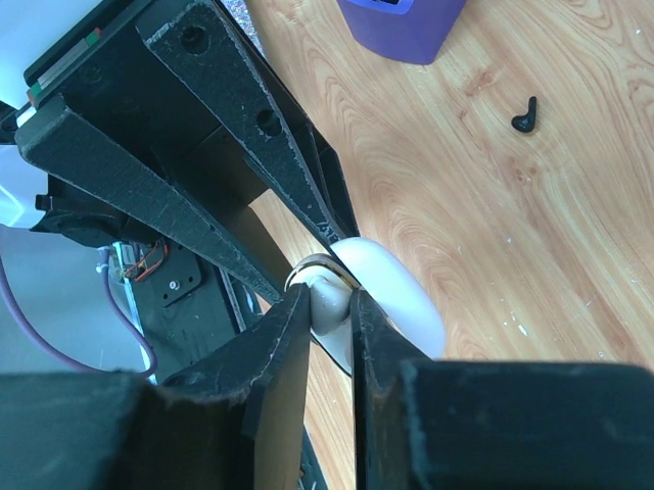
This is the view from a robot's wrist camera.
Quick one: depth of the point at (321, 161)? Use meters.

~0.191 meters

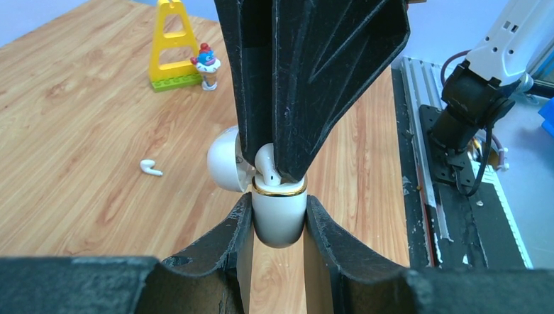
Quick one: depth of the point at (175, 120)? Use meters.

~0.478 meters

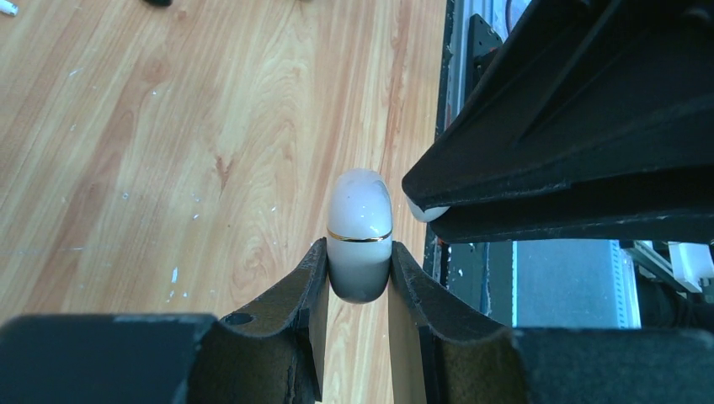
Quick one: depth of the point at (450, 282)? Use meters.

~0.375 meters

